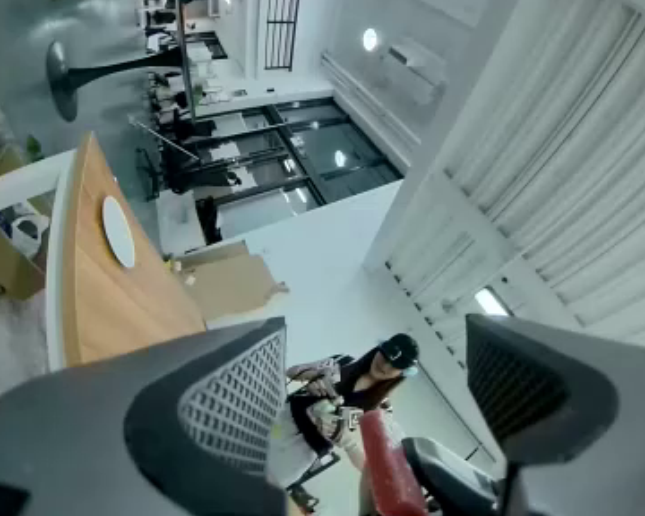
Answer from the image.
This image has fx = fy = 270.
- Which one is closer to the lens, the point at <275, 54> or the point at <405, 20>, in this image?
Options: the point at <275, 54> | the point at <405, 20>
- the point at <405, 20>
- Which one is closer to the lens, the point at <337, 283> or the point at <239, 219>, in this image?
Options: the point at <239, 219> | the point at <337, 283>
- the point at <337, 283>
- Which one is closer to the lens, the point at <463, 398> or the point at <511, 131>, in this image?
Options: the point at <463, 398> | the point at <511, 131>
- the point at <511, 131>
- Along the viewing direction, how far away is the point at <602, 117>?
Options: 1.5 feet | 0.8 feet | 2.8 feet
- 2.8 feet
